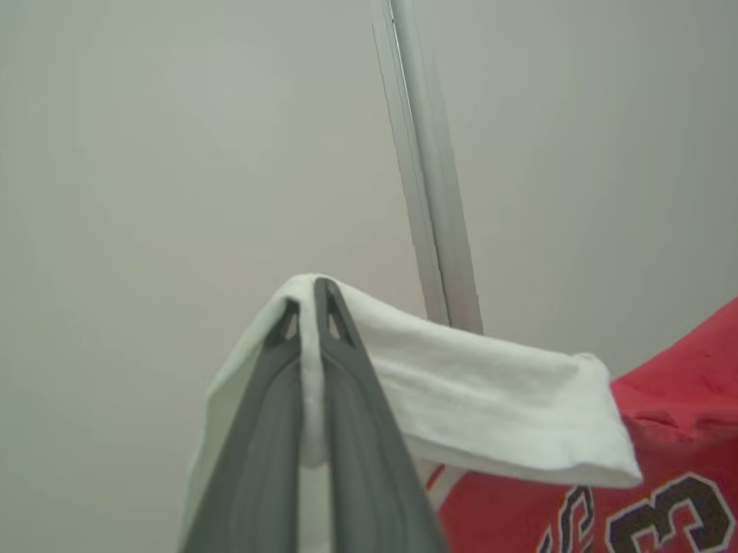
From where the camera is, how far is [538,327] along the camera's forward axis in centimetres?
48.4

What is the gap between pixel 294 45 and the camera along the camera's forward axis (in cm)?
38.2

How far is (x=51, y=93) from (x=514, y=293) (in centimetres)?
53.0

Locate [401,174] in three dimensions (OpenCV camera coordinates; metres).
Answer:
(0.036, -0.113, 0.423)

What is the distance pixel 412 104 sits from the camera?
427 millimetres

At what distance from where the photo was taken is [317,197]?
391mm

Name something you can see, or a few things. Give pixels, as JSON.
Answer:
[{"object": "garment", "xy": [706, 429]}]

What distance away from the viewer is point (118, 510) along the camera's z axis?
326 millimetres

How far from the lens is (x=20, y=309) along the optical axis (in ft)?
0.968

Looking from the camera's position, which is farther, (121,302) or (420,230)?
(420,230)

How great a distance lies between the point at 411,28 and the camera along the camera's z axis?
420 mm

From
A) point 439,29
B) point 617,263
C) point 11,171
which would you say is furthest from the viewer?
point 617,263

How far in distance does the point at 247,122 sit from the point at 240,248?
5.09 inches

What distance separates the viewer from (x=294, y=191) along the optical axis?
0.382m

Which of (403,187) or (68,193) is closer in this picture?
(68,193)

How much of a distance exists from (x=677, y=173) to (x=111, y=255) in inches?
28.42

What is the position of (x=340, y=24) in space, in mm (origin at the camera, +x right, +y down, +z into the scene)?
(-31, -275, 398)

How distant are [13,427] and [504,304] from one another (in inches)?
20.43
